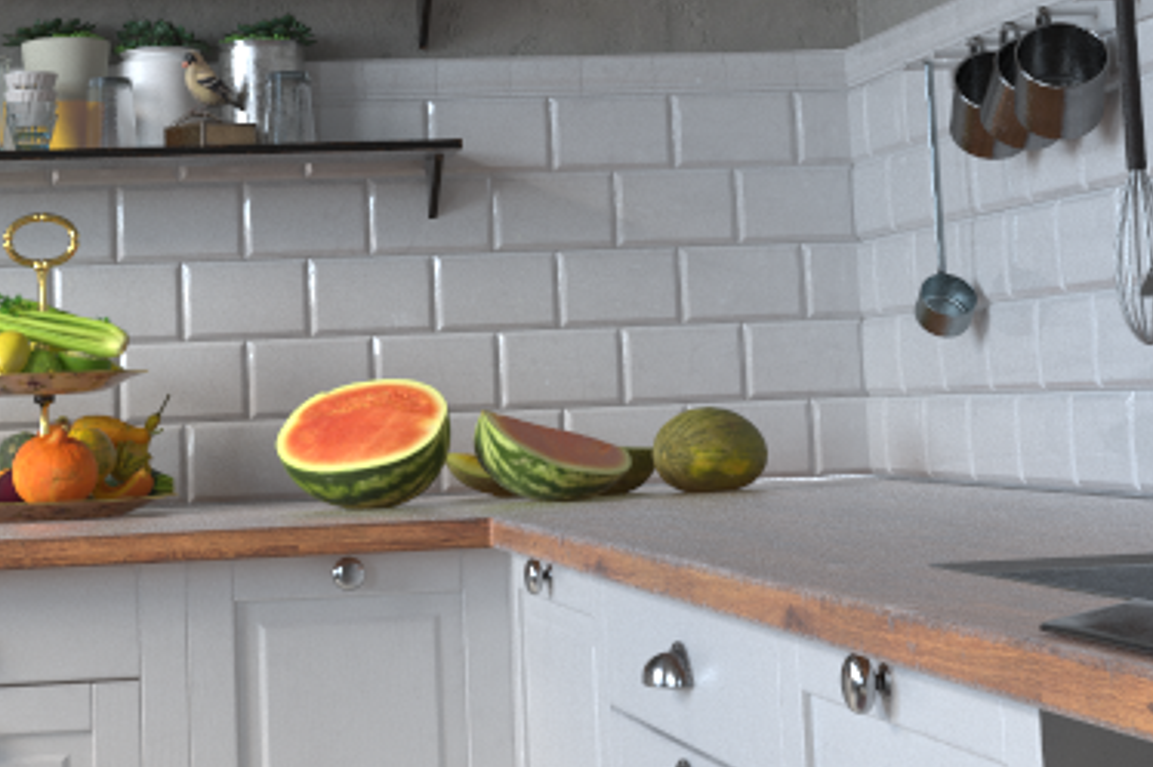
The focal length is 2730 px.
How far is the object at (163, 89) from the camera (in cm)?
411.4
